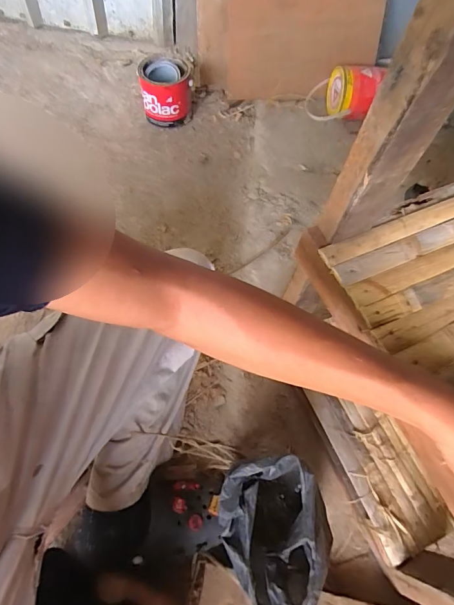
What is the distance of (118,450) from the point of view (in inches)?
24.72

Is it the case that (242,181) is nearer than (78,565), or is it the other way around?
(78,565)

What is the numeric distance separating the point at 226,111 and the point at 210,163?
0.231m

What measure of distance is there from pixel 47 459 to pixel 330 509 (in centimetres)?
49.3

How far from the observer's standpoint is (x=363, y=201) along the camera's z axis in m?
0.385

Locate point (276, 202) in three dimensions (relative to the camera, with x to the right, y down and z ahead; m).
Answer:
(0.132, -0.274, 0.980)

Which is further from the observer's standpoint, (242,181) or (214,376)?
(242,181)

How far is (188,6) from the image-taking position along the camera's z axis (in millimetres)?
1090

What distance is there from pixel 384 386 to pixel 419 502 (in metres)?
0.463

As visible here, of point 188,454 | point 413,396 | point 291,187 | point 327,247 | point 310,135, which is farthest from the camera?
point 310,135

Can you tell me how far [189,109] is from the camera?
111.8 cm

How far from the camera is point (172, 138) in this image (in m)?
1.108

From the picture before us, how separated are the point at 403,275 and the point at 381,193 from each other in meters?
0.106

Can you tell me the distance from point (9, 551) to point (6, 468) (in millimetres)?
80

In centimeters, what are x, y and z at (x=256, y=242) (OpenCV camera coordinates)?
(7.6, -16.0, 95.7)

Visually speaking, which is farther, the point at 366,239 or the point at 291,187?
the point at 291,187

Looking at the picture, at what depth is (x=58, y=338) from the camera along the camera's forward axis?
0.506 meters

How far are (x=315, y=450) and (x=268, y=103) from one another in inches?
38.58

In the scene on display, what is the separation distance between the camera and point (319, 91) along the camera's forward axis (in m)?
1.095

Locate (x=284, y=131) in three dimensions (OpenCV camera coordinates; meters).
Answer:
(0.186, -0.554, 1.140)

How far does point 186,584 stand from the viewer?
27.07 inches

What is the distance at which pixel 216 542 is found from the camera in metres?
0.674

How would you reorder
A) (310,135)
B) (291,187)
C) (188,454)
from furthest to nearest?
(310,135) → (291,187) → (188,454)
